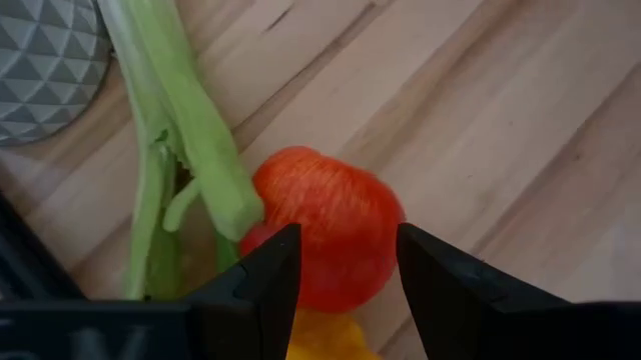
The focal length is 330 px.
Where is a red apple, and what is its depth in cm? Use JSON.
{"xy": [326, 240], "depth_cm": 12.1}
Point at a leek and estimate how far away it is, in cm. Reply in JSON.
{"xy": [174, 130], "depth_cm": 15.2}
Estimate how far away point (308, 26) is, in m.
0.202
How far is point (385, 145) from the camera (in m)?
0.189
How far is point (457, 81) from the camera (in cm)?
19.2
